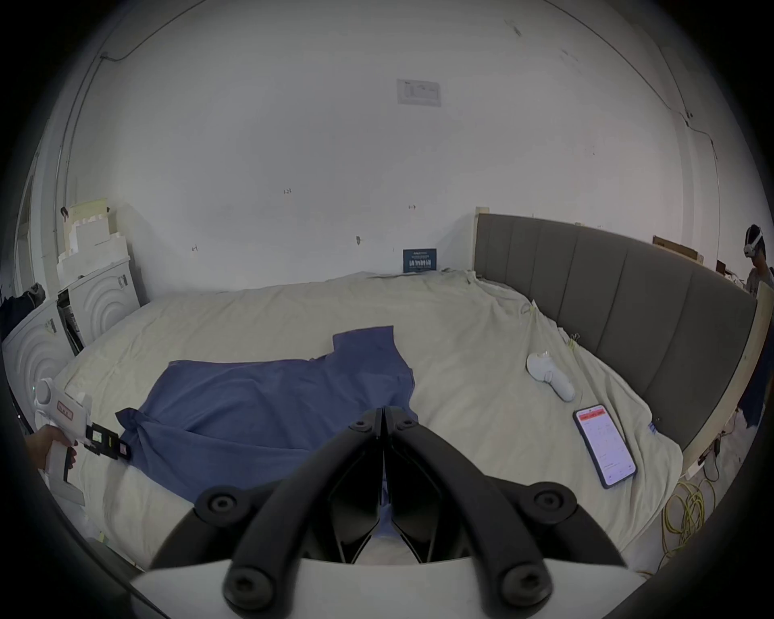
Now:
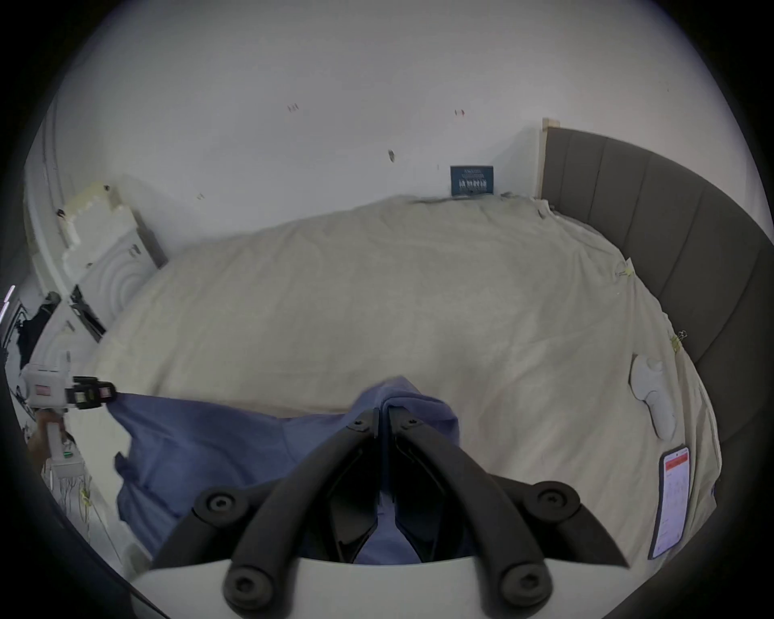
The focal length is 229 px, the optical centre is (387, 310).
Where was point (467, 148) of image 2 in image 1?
[416, 235]
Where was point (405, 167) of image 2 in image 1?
[367, 250]
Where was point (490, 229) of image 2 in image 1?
[428, 294]
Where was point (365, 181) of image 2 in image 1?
[335, 259]
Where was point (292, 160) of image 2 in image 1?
[280, 234]
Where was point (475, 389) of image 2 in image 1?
[411, 378]
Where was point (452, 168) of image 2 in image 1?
[405, 251]
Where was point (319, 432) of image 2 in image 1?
[312, 403]
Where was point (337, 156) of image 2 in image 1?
[316, 237]
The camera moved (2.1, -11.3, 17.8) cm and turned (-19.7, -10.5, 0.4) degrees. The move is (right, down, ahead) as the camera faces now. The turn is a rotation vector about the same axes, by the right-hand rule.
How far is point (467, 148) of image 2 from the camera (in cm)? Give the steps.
In image 1: (416, 235)
Lens distortion: too large to triangulate
Depth by eye ≈ 69.4 cm
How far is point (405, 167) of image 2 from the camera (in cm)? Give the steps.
In image 1: (367, 250)
Lens distortion: too large to triangulate
Depth by eye ≈ 77.1 cm
